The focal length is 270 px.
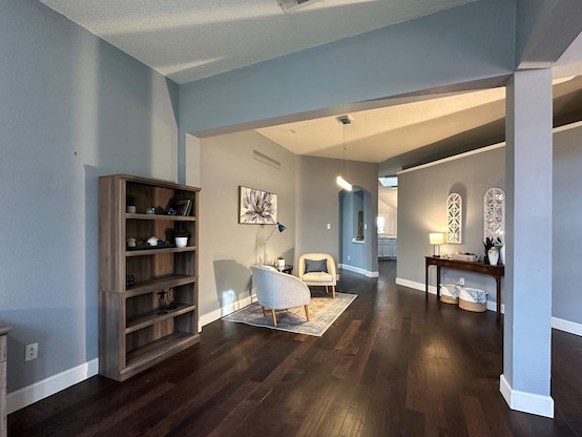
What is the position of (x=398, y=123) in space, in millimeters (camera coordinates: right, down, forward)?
(1665, -1444, 4036)

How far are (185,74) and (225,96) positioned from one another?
516 mm

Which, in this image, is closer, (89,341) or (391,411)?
(391,411)

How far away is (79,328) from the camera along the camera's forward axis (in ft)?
7.40

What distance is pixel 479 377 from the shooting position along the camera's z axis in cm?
206

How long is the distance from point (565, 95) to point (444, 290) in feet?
10.1

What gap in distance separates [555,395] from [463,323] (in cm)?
150

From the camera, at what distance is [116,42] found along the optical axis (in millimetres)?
2524

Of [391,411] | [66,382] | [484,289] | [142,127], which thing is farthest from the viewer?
[484,289]

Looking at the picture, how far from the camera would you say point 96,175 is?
241 centimetres

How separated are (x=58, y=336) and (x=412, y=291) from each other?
5.10 m

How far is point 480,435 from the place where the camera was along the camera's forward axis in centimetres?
147

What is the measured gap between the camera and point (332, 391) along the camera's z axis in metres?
1.96

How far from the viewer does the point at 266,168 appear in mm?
4830

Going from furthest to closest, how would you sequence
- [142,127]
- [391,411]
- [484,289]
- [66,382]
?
[484,289] → [142,127] → [66,382] → [391,411]

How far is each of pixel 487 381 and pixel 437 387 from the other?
442mm

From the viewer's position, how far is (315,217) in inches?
240

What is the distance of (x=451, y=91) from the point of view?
2.07 m

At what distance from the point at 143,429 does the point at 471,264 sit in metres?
4.26

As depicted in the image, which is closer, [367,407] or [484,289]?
[367,407]

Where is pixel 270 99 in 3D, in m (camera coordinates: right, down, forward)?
(-0.19, -1.15, 2.65)

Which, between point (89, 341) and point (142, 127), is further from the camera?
point (142, 127)

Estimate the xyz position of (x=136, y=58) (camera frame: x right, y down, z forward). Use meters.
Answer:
(-1.50, -1.55, 2.75)
